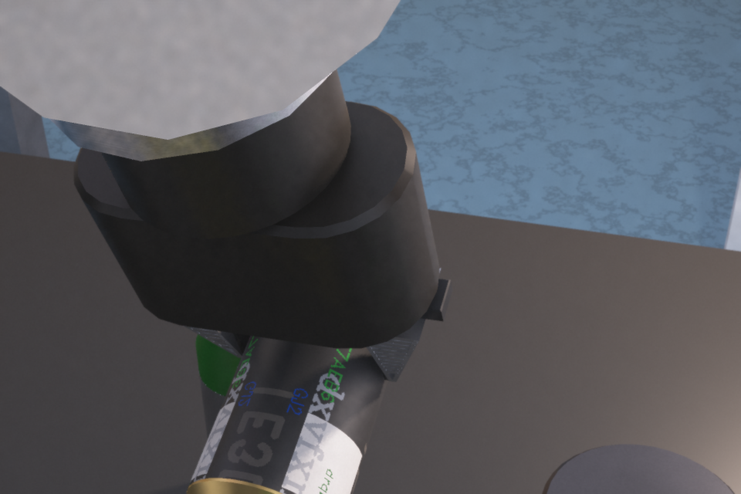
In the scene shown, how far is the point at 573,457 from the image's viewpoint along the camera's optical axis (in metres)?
0.42

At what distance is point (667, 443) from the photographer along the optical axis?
0.60m

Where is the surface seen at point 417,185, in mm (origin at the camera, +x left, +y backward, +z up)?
(-13, -303, 17)

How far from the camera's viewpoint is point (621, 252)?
758 mm

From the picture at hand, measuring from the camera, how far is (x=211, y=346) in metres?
0.49

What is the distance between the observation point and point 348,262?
0.970 feet

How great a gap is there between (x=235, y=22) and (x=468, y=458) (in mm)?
428

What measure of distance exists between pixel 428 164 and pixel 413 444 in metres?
1.91

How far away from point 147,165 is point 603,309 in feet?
1.59

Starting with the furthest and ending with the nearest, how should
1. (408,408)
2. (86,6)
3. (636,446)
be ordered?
(408,408) > (636,446) > (86,6)

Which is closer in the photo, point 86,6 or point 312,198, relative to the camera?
point 86,6

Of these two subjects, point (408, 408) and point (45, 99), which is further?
point (408, 408)

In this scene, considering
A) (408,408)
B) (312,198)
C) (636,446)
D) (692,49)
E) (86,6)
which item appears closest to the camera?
(86,6)

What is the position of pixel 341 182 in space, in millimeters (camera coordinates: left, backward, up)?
(8, -295, 18)

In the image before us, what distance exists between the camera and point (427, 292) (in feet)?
1.07

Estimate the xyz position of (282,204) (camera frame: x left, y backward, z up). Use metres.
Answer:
(0.023, -0.282, 0.011)

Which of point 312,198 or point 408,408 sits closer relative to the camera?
point 312,198

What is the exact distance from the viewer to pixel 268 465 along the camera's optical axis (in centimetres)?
34.1

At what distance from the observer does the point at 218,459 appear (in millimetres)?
347

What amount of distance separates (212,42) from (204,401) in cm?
33.7

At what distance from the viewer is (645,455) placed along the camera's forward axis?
42.2 centimetres

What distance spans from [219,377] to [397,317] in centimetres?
19.3
